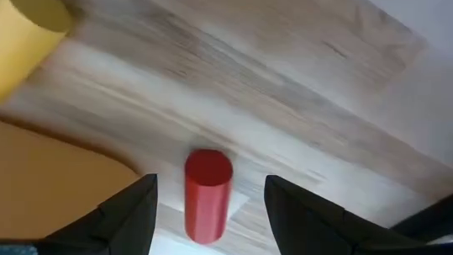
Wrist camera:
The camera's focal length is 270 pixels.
Scanning the image column by column from right to left, which do you reach first, the red block at <208, 166> or the yellow cylinder at <22, 23>? the red block
If a crop box centered on the red block at <208, 166> were slid until it was centered on the yellow cylinder at <22, 23>, would it slide left or right? left
If you crop this photo a little at a time from the top edge, which of the yellow cylinder at <22, 23> or the red block at <208, 166> gets cut off first? the yellow cylinder
If a torch held at the camera lights two identical objects, which ends up lit more weakly, the red block at <208, 166> or the yellow cylinder at <22, 23>? the red block
To bring the camera into contact with one of the red block at <208, 166> or the yellow cylinder at <22, 23>, which needs more travel? the red block
